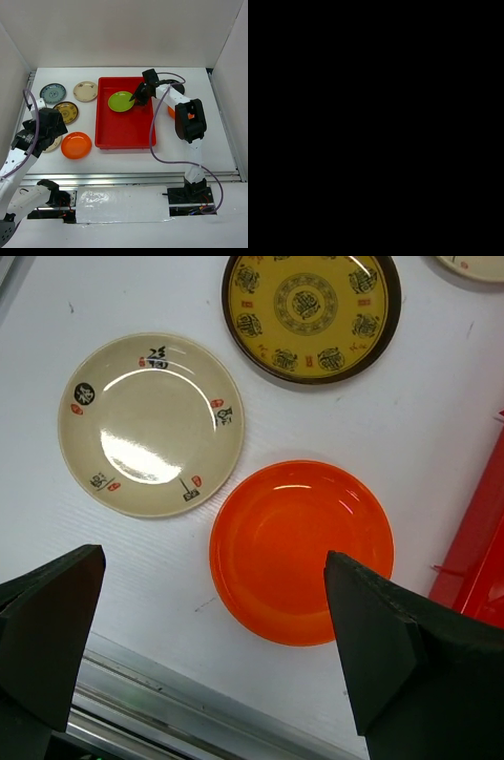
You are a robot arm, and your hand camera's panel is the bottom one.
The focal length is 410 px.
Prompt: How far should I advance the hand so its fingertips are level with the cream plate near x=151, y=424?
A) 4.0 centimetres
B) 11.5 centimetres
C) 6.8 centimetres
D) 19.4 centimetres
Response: D) 19.4 centimetres

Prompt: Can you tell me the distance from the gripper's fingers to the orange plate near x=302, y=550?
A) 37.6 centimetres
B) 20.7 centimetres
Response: B) 20.7 centimetres

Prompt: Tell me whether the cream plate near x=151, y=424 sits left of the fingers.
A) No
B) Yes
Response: B) Yes

